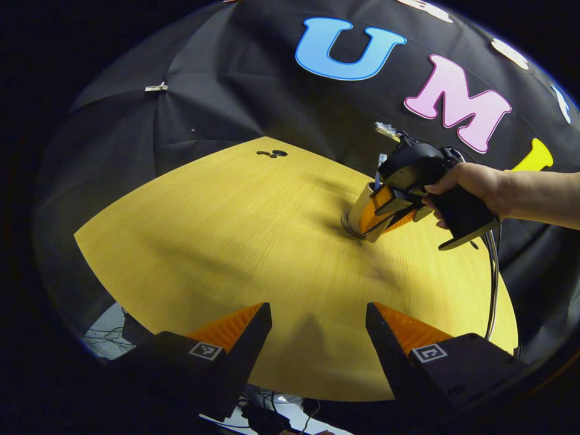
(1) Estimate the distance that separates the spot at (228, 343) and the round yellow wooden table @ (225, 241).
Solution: 0.207 m
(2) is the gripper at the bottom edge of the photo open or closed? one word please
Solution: open
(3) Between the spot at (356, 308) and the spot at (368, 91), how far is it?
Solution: 0.650 m
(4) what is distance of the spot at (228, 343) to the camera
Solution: 0.084 m
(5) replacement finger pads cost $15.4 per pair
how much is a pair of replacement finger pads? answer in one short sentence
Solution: a pair costs $15.4.
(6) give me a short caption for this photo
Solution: hand guiding a black gripper device
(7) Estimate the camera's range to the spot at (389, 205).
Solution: 0.240 m
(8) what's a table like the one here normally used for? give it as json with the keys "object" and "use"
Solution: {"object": "table", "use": "putting things on"}
